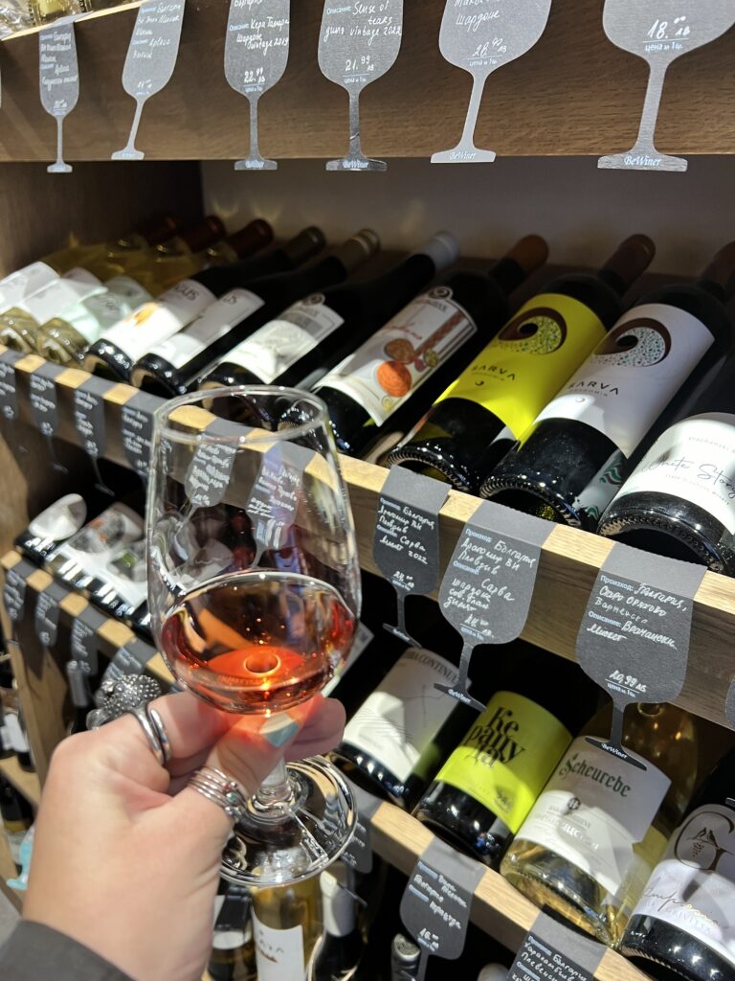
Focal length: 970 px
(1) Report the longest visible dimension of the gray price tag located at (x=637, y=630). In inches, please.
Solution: I'd say 4.3 inches.
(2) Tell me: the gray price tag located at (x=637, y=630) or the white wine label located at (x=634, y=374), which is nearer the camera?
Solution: The gray price tag is in front.
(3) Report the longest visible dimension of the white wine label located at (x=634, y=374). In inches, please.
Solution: Probably 4.8 inches.
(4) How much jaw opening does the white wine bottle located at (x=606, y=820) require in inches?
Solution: Approximately 3.5 inches.
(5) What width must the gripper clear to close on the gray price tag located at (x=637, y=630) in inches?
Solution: Best guess: 2.3 inches.
